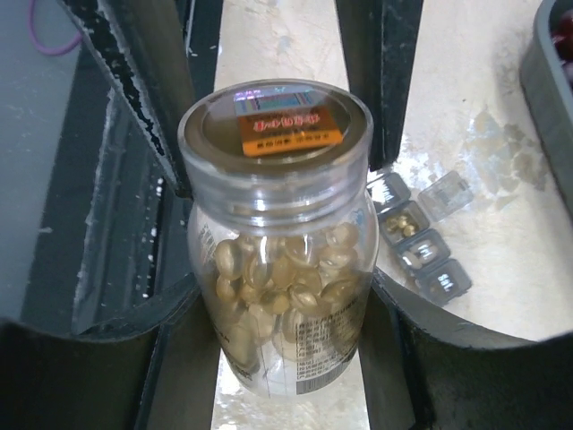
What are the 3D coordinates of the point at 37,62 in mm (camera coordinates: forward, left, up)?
(375, 276, 170)

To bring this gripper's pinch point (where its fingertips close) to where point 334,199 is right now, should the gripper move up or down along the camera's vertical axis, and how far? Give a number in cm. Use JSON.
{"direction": "up", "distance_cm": 2.2}

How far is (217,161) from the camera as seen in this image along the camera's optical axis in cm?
6.2

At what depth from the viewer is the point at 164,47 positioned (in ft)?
0.246

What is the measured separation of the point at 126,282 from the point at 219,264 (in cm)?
26.9

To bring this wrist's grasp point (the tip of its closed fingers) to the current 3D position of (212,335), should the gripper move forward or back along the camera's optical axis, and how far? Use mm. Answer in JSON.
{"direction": "back", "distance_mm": 33}

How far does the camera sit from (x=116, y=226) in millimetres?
325

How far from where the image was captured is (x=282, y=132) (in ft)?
0.217

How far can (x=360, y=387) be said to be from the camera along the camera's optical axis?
0.283 metres

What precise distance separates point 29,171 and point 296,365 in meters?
0.367

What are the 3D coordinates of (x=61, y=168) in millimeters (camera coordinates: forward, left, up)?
(341, 227, 50)

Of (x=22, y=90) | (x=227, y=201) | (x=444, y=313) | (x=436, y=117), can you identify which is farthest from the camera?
(x=22, y=90)

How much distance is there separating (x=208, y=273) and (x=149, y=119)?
3.8 centimetres

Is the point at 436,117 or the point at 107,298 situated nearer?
the point at 107,298

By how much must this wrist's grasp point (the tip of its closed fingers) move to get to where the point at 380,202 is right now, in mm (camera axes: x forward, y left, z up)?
(146, -75, 33)

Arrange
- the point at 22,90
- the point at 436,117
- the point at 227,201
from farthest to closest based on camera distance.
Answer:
the point at 22,90 → the point at 436,117 → the point at 227,201

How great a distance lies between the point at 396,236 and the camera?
0.995 ft

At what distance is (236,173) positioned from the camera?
6.1 centimetres

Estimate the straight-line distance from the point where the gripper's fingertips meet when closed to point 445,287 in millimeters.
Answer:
178

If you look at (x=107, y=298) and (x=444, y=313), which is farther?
(x=107, y=298)

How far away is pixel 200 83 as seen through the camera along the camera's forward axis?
0.366 meters

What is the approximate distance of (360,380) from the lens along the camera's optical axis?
0.284 metres

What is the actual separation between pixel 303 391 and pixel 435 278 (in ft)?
0.668

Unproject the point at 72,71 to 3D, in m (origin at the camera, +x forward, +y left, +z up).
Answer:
(0.369, 0.234, 0.158)

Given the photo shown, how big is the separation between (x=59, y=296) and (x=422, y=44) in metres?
0.423

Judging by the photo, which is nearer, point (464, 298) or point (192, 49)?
point (464, 298)

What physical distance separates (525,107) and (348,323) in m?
0.340
